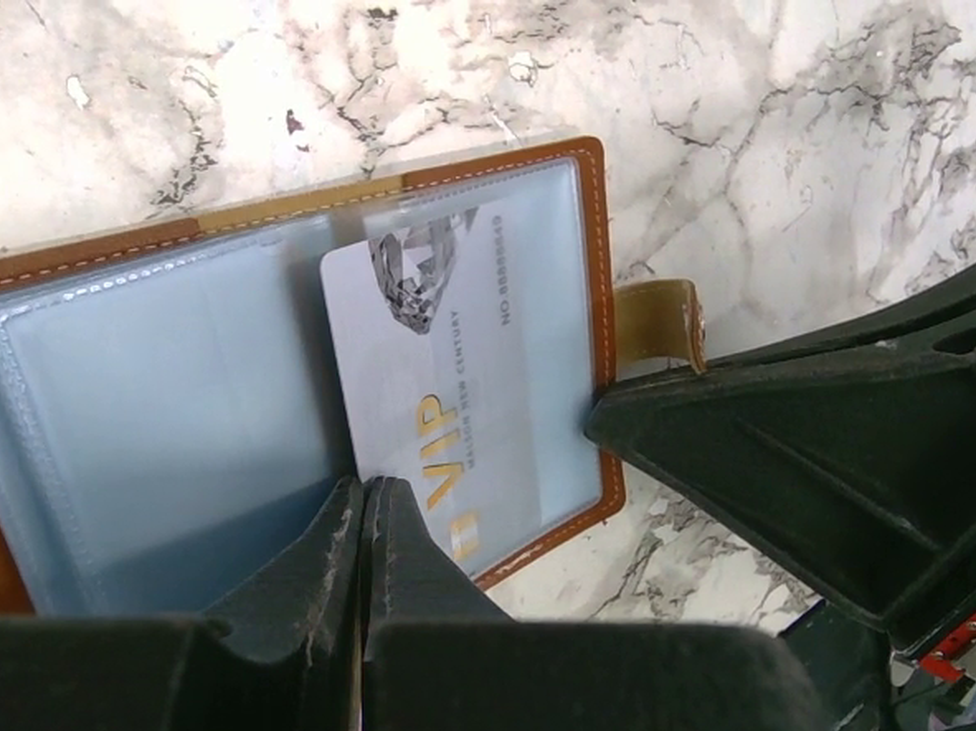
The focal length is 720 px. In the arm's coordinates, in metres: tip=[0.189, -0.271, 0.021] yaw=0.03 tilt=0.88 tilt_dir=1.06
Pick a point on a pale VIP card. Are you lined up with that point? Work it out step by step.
Pale VIP card: pixel (418, 284)
Spot straight below the gripper: (345, 481)
Offset right in the picture ~ 0.010 m
Offset up in the picture ~ 0.043 m
Picture right, in the arm's axes = (cos(yaw), sin(yaw)) = (cos(0.03), sin(0.03)) = (1.000, 0.030)
Picture up, in the arm's axes = (-sin(yaw), cos(yaw)) = (-0.030, 1.000)
Move = offset right * picture right + offset up * picture up = 0.010 * (1.000, 0.030) + 0.043 * (-0.030, 1.000) = (0.009, 0.043) m
Target = tip + move = (0.189, -0.271) + (0.009, 0.043) = (0.198, -0.228) m
Distance to move = sqrt(0.009**2 + 0.043**2) = 0.044 m
Lined up (within 0.02 m)? 0.044 >= 0.02, so no
